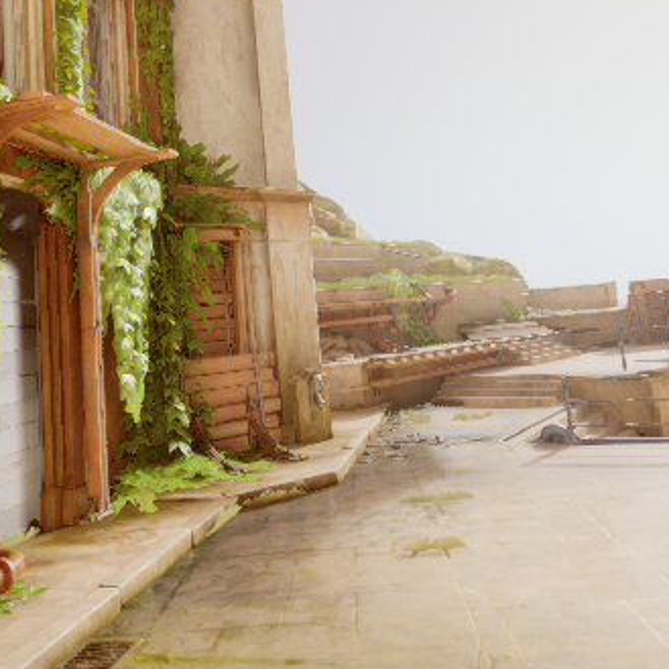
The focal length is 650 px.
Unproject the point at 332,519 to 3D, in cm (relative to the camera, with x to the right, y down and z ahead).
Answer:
(-4, 205, 788)

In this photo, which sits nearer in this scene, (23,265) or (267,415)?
(23,265)

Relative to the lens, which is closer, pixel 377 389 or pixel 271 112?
pixel 271 112

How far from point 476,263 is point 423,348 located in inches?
452

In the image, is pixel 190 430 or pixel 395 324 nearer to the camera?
pixel 190 430

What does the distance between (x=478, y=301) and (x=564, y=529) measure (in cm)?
1634

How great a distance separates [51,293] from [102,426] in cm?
175

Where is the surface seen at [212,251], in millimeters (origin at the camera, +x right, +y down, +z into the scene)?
(-2096, -1478, 10983)

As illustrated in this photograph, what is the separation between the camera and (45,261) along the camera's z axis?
7.79m

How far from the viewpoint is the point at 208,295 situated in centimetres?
1114

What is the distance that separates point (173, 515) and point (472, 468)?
13.9ft

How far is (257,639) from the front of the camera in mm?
5142

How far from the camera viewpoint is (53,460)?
792 cm

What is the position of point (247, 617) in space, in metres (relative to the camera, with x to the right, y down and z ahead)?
(-0.70, 2.18, 5.53)

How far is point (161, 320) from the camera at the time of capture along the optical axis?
9.76 metres

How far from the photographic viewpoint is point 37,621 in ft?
17.5

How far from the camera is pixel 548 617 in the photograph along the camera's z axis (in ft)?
16.8

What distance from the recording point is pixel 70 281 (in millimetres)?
8033

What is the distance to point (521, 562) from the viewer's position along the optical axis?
243 inches

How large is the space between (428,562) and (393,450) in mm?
5093

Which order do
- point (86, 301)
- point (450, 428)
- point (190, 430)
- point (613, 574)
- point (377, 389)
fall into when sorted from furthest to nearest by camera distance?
point (377, 389) → point (450, 428) → point (190, 430) → point (86, 301) → point (613, 574)

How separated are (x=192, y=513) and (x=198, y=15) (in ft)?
28.0

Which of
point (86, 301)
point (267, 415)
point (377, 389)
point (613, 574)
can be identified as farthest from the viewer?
point (377, 389)
